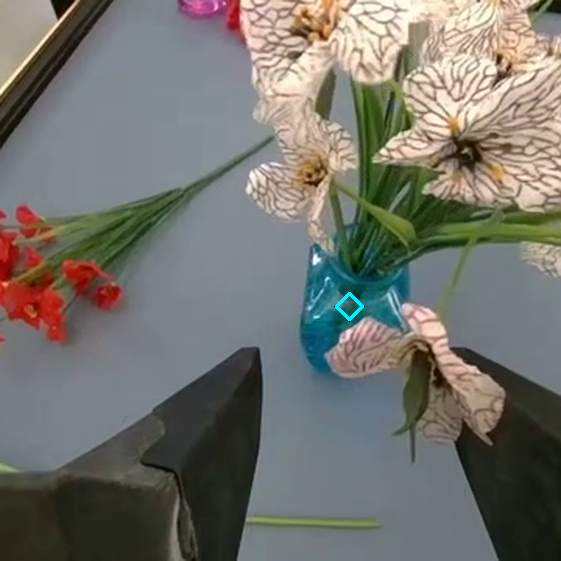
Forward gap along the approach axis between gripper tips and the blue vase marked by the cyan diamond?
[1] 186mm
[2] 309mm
[1]
